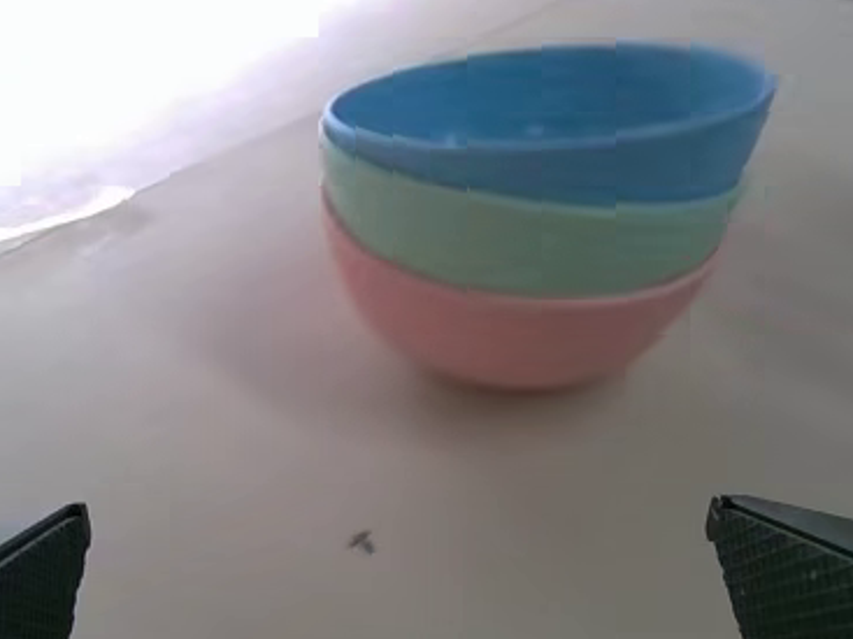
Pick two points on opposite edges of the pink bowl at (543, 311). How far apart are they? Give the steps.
Real size ≈ 9.8 cm
Endpoints: (342, 277), (660, 332)
Size in pixels = √((660 − 342)² + (332 − 277)²) = 323 px
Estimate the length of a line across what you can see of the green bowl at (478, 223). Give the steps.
Real size ≈ 11.1 cm
Endpoints: (330, 206), (711, 250)
Size in pixels = √((711 − 330)² + (250 − 206)²) = 384 px
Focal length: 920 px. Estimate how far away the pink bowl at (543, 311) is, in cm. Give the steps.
Depth = focal length × real size ÷ size in pixels = 920 × 9.8 ÷ 323 = 27.9 cm
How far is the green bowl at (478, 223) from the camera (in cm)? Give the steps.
Depth = focal length × real size ÷ size in pixels = 920 × 11.1 ÷ 384 = 26.6 cm
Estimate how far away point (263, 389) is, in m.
0.303
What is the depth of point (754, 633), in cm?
9.5
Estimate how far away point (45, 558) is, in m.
0.086
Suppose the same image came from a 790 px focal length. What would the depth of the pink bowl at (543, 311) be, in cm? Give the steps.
Depth = focal length × real size ÷ size in pixels = 790 × 9.8 ÷ 323 = 24.0 cm
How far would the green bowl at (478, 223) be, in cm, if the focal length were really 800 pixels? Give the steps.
Depth = focal length × real size ÷ size in pixels = 800 × 11.1 ÷ 384 = 23.1 cm
